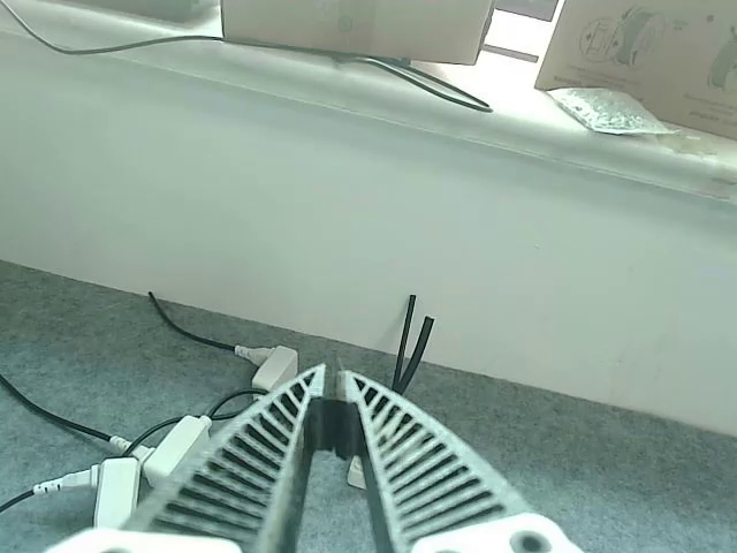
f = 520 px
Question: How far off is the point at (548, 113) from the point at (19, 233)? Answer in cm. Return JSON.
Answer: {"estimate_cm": 50.2}

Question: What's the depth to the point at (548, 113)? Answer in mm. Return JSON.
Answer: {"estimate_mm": 362}

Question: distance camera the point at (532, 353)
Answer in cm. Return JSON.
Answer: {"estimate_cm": 49.8}

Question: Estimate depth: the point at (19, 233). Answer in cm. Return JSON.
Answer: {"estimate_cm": 51.2}

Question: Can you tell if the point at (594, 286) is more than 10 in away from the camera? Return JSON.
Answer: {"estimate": true}

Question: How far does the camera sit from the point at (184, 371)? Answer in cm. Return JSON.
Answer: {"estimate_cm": 46.4}

